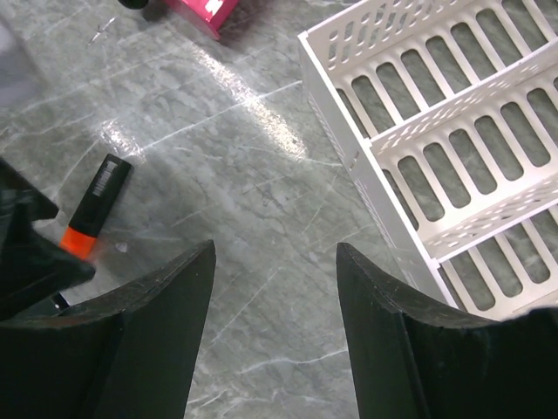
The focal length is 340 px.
Hey, which is nearer the camera, pixel (x=401, y=370) or pixel (x=435, y=183)?
1) pixel (x=435, y=183)
2) pixel (x=401, y=370)
-> 2
Give me the range from the camera to pixel (x=219, y=77).
1) 438 millimetres
2) 311 millimetres
-> 2
Give me the range from the camera to pixel (x=346, y=83).
1) 2207 millimetres
2) 1126 millimetres
3) 293 millimetres
4) 574 millimetres
-> 3
